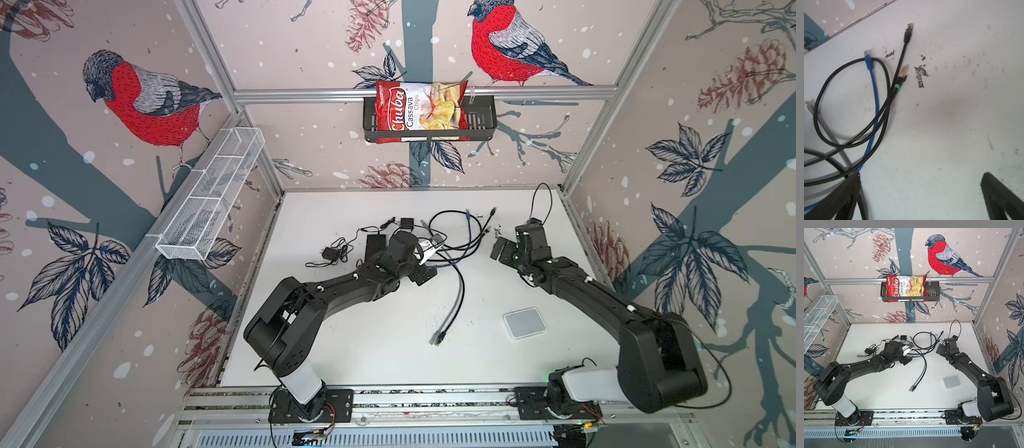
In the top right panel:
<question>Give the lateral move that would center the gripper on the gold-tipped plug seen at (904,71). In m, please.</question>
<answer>left by 0.031 m</answer>
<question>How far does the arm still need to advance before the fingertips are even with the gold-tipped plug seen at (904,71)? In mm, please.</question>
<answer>around 183 mm</answer>
